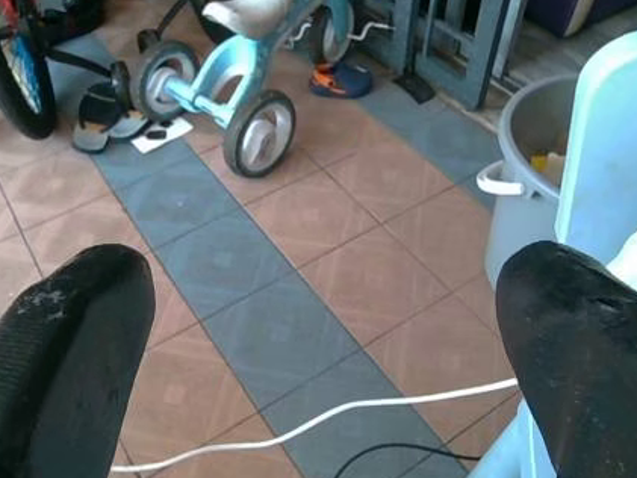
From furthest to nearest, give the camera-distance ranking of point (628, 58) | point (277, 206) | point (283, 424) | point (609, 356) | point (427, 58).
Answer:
point (427, 58) → point (277, 206) → point (283, 424) → point (628, 58) → point (609, 356)

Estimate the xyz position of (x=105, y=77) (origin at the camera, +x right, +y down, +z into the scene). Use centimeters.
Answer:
(-50.1, -37.7, 141.7)

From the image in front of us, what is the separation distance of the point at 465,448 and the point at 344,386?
0.20 metres

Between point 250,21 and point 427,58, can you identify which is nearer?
point 250,21

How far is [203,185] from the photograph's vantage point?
1.22 metres

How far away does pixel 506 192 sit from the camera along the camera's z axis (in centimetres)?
86.7

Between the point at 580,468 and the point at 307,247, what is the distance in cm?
104.3

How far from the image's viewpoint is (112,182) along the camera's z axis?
1.23 m

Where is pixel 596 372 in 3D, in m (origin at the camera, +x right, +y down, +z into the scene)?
(0.032, 0.016, 0.073)

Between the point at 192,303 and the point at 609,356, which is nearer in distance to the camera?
the point at 609,356

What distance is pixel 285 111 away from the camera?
3.874ft

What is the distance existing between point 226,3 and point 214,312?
0.57m

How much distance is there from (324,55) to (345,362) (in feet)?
2.49

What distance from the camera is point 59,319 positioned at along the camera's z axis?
0.225 ft

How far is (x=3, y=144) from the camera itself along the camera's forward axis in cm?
129.1

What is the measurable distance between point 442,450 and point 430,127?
697 millimetres

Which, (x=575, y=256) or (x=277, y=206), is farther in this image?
(x=277, y=206)

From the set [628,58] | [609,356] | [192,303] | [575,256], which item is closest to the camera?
[609,356]

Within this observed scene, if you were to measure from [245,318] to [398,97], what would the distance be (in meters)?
0.65

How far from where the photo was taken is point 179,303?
1044 mm

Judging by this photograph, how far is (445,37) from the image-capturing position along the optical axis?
4.506 ft

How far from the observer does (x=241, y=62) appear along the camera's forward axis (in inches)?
48.23

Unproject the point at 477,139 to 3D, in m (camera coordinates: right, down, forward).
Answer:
(0.329, -0.206, 1.297)
